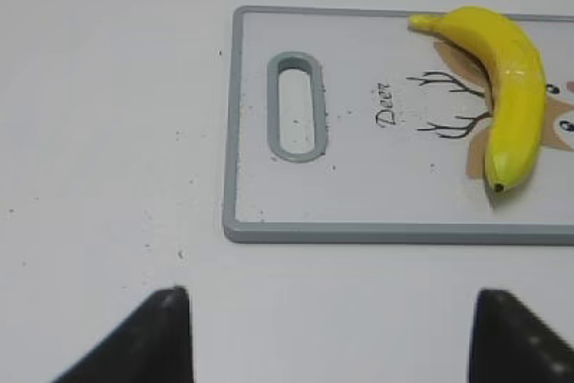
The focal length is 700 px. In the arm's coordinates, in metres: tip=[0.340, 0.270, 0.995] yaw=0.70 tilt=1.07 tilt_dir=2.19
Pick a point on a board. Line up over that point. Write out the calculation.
Board: at (345, 188)
Going straight down, the gripper lands: below the image
Gap right in the image ≈ 0.049 m
Gap up in the image ≈ 0.220 m
Image right, in the arm's axes = (cos(yaw), sin(yaw)) = (cos(0.70), sin(0.70)) = (0.765, 0.644)
Image up, in the arm's axes = (-sin(yaw), cos(yaw)) = (-0.644, 0.765)
Move = gap right × image right + gap up × image up = 0.049 × (0.765, 0.644) + 0.220 × (-0.644, 0.765) = (-0.104, 0.200) m
New position = tip + move = (0.340, 0.270) + (-0.104, 0.200) = (0.236, 0.470) m
Length of the move = √((-0.104)² + 0.200²) = 0.225 m
Lined up before the move (within 0.02 m)? 0.225 ≥ 0.02, so no
